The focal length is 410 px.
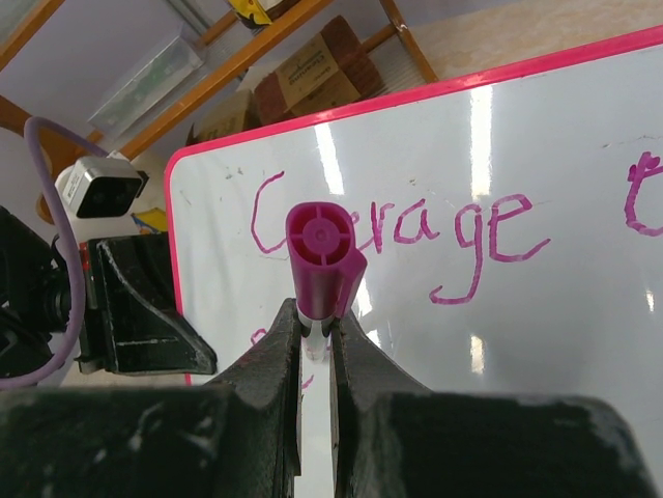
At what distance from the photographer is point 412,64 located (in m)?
0.478

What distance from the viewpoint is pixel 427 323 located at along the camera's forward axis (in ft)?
0.602

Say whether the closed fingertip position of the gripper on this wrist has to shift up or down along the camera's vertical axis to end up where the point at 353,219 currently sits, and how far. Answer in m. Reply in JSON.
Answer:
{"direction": "up", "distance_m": 0.036}

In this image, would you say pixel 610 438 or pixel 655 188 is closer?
pixel 610 438

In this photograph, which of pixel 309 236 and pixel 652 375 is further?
pixel 652 375

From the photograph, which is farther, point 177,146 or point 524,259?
point 177,146

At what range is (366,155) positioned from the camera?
0.633 ft

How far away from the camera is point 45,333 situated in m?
0.340

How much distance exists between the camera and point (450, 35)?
48.8cm

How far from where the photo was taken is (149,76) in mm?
465

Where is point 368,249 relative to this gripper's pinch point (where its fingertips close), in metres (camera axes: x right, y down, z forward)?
(0.022, -0.022, 0.049)

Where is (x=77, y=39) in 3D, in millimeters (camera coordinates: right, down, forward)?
(-389, -325, 613)

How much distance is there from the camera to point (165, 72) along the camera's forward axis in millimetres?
464

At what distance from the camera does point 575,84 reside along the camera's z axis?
0.142m

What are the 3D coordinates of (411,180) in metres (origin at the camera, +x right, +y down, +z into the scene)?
(0.036, -0.032, 0.181)

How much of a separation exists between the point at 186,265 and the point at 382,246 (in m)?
0.154

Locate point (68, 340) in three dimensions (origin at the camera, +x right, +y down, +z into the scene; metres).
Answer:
(-0.154, 0.052, 0.236)

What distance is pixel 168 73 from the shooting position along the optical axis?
465mm

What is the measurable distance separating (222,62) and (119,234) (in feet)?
0.765

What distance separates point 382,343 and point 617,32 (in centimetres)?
37.2

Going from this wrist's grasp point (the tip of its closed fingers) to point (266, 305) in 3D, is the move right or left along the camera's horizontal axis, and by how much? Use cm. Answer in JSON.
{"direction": "left", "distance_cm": 3.5}

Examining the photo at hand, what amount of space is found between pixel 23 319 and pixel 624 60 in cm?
41.1

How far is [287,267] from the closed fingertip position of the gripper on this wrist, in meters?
0.083

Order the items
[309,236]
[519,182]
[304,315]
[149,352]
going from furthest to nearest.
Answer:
[149,352], [519,182], [304,315], [309,236]

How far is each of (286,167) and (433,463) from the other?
202mm

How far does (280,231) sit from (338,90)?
0.992ft

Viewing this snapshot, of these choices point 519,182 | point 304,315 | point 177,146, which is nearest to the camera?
point 304,315
